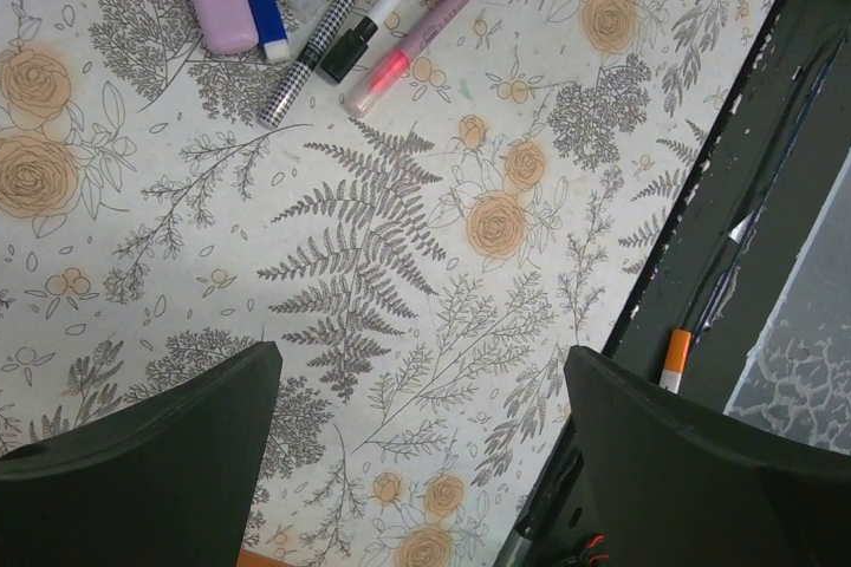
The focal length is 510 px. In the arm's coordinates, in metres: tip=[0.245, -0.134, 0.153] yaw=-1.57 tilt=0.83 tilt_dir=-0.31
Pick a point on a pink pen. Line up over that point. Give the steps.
Pink pen: pixel (382, 77)
Where the gripper would land: (343, 299)
Gap right in the image ~ 0.018 m
Gap up in the image ~ 0.117 m
Image right, in the arm's axes = (cos(yaw), sin(yaw)) = (cos(-1.57), sin(-1.57)) = (0.001, -1.000)
Image up, in the arm's axes = (-sin(yaw), cos(yaw)) = (1.000, 0.001)
Move = gap right * image right + gap up * image up = 0.018 * (0.001, -1.000) + 0.117 * (1.000, 0.001) = (0.117, -0.018) m
Target = tip + move = (0.245, -0.134) + (0.117, -0.018) = (0.362, -0.152) m
Distance to move = sqrt(0.117**2 + (-0.018)**2) = 0.118 m
Lined up already (within 0.02 m)? 0.118 >= 0.02, so no
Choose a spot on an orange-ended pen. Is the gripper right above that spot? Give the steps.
Orange-ended pen: pixel (681, 337)
Where the gripper would land: (343, 299)
Gap right in the image ~ 0.240 m
Gap up in the image ~ -0.034 m
Image right, in the arm's axes = (cos(yaw), sin(yaw)) = (cos(-1.57), sin(-1.57)) = (0.001, -1.000)
Image up, in the arm's axes = (-sin(yaw), cos(yaw)) = (1.000, 0.001)
Move = gap right * image right + gap up * image up = 0.240 * (0.001, -1.000) + (-0.034) * (1.000, 0.001) = (-0.034, -0.240) m
Target = tip + move = (0.245, -0.134) + (-0.034, -0.240) = (0.211, -0.374) m
Distance to move = sqrt((-0.034)**2 + (-0.240)**2) = 0.242 m
Lined up (within 0.02 m)? 0.242 >= 0.02, so no
